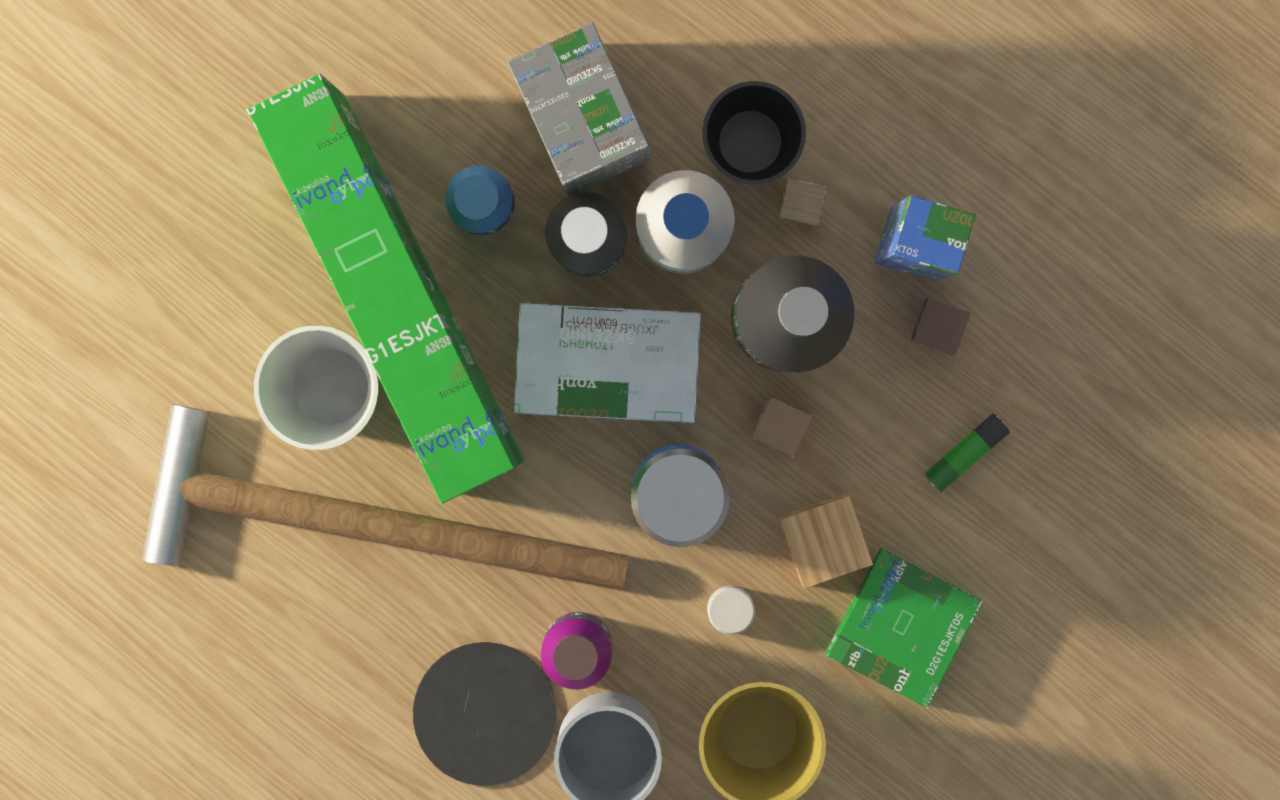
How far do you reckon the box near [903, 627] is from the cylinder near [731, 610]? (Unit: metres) 0.12 m
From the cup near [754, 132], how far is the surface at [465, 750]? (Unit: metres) 0.48 m
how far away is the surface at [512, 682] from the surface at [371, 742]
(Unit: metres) 0.11 m
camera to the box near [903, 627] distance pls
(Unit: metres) 2.44 m
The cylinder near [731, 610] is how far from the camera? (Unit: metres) 2.44 m
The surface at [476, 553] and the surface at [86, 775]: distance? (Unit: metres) 0.32 m
